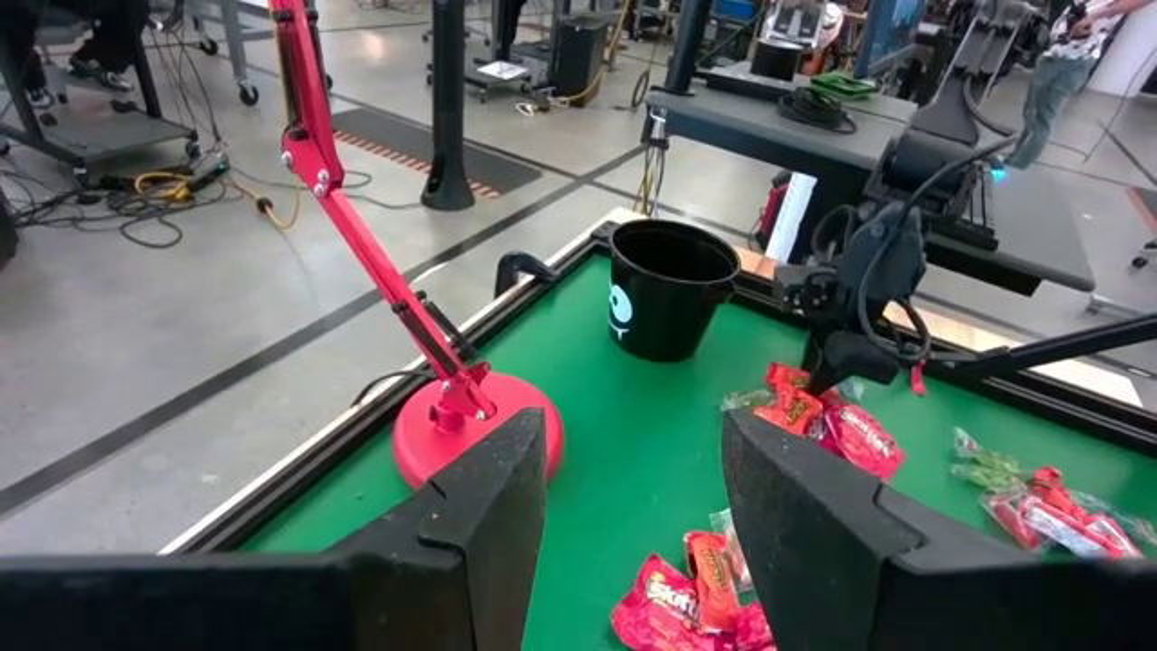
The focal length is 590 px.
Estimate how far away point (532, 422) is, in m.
0.098
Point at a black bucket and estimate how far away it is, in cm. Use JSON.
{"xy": [680, 254], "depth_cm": 71.3}
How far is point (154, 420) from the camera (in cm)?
155.8
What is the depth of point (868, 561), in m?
0.061
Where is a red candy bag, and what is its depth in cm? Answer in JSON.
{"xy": [657, 612], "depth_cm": 41.2}
